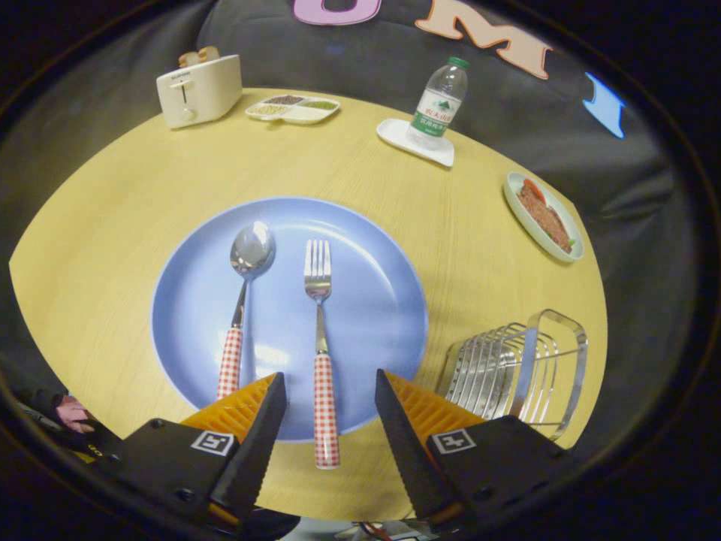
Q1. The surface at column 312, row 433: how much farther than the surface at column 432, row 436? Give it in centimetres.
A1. The range offset of the surface at column 312, row 433 beyond the surface at column 432, row 436 is 5.4 centimetres.

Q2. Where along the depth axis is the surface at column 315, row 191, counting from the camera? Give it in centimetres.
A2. The depth of the surface at column 315, row 191 is 26.5 centimetres.

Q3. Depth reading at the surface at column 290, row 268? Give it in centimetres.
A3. In this image, the depth of the surface at column 290, row 268 is roughly 19.8 centimetres.

